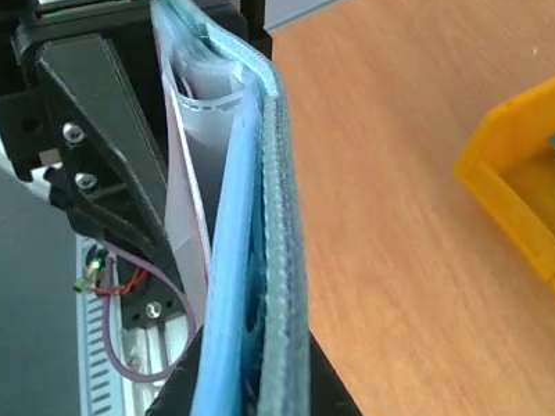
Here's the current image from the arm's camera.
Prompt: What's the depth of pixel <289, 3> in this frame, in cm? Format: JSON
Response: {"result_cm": 74.8}

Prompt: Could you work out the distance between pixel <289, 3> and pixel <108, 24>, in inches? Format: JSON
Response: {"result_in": 25.1}

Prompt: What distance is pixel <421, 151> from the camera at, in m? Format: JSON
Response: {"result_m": 0.530}

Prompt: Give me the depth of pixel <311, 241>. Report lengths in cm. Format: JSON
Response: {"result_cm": 51.5}

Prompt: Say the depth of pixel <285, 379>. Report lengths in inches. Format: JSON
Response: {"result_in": 2.7}

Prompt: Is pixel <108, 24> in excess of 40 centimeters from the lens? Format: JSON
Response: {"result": false}

